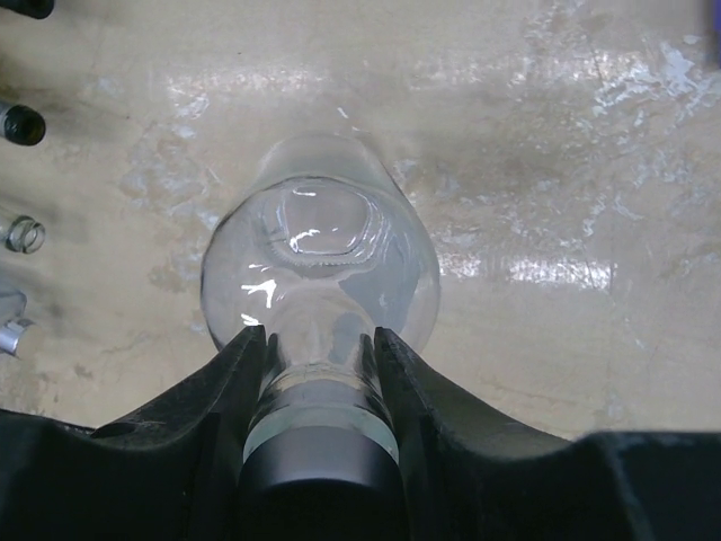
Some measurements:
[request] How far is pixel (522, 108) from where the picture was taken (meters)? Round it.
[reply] 0.32 meters.
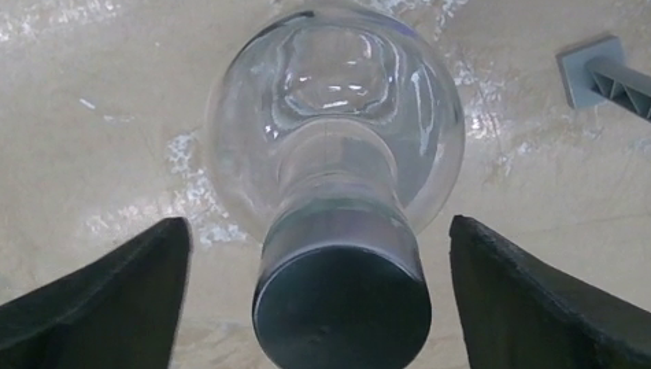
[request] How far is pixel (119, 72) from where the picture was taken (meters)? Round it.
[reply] 0.33 meters.
